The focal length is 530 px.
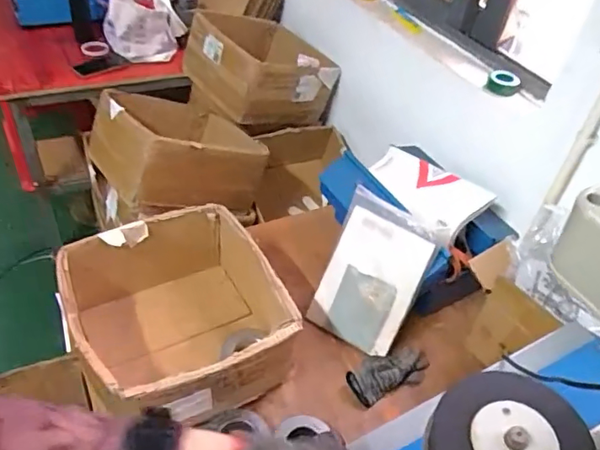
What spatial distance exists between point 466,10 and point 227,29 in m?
0.736

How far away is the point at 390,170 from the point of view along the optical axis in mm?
1188

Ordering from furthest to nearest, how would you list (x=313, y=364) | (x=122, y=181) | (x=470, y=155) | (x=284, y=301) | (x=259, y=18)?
(x=259, y=18) > (x=470, y=155) > (x=122, y=181) > (x=313, y=364) > (x=284, y=301)

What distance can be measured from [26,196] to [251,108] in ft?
4.079

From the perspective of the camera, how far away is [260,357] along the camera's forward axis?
32.44 inches

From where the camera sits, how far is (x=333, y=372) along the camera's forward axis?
3.208 feet

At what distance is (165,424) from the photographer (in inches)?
13.98

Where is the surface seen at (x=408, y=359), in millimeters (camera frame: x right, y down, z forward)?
(200, 248, 984)

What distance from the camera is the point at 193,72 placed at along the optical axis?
1440mm

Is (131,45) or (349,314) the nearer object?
(349,314)

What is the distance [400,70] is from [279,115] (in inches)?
14.59

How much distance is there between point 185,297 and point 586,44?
850mm

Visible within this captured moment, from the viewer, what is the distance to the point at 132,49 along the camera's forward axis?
1683 mm

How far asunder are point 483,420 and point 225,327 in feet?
2.068

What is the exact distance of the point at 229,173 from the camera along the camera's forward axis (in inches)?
45.50

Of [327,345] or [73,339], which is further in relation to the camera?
[327,345]

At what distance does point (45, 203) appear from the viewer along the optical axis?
83.41 inches

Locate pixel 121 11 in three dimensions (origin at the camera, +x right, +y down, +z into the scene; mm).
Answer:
(-525, -629, 1568)

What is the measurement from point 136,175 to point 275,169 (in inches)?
20.72

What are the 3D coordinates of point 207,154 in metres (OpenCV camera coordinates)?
(-0.196, -0.150, 1.132)

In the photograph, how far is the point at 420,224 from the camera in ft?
3.134

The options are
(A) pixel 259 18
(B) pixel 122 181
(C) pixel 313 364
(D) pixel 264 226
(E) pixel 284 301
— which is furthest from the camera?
(A) pixel 259 18

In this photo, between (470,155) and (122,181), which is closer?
(122,181)
